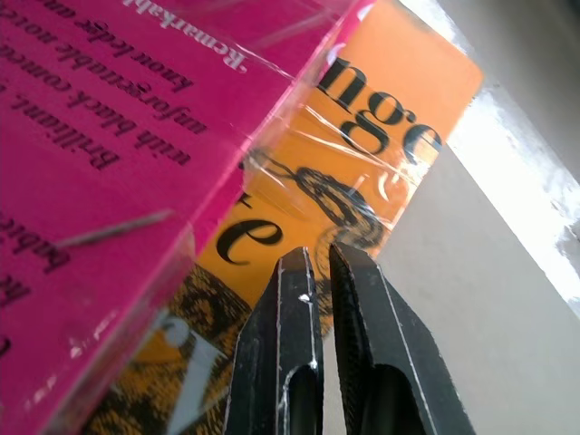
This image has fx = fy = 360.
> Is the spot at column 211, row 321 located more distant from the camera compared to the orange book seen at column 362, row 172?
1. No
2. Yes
1. No
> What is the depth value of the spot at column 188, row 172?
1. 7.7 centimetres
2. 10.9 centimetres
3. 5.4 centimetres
1. 7.7 centimetres
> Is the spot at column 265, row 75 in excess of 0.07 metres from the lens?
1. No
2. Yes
2. Yes
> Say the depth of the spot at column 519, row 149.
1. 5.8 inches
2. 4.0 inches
1. 5.8 inches
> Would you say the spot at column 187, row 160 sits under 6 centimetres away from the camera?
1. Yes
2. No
2. No
